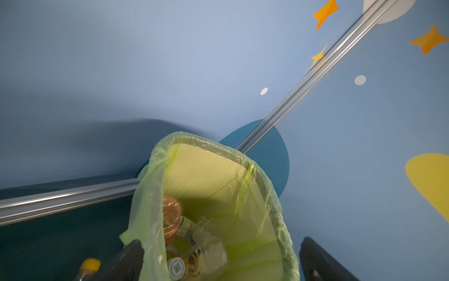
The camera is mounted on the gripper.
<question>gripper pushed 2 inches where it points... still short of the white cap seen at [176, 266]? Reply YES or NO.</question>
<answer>YES.</answer>
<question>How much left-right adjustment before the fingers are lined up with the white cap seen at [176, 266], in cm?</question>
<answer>Probably 8 centimeters to the left.</answer>
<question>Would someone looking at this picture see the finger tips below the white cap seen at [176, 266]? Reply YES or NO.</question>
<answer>NO.</answer>
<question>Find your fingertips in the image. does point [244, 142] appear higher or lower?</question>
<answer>Point [244, 142] is higher in the image.</answer>
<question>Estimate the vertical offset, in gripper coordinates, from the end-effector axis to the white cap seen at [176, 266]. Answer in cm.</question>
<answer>Shift 21 centimeters down.</answer>
